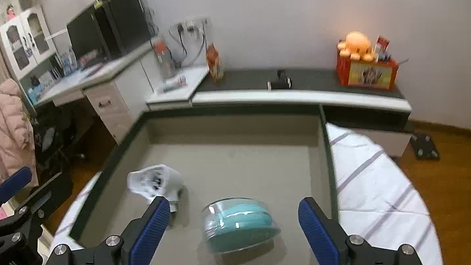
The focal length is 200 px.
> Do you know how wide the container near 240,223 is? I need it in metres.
0.060 m
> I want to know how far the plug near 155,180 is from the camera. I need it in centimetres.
22.4 cm
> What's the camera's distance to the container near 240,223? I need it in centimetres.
15.7 cm
